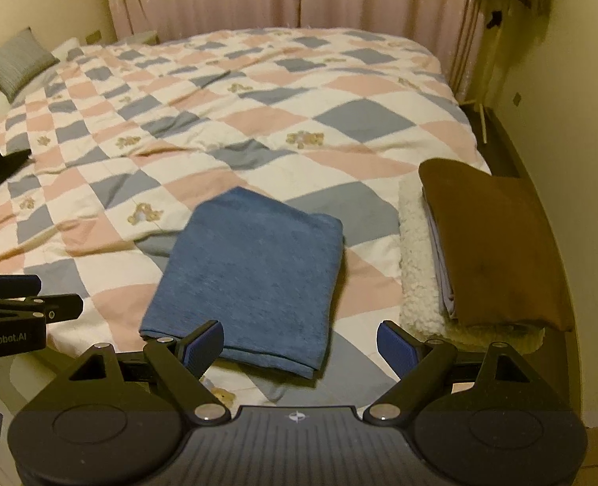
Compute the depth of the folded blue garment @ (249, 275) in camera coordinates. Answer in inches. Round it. 15
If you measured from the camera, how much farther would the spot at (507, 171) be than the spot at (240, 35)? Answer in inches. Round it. 13
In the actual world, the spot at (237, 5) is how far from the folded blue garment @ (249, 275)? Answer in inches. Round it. 77
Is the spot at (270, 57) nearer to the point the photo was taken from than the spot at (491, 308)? no
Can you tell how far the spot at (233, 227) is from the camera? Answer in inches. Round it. 16
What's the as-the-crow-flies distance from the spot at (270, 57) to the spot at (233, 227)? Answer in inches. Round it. 32
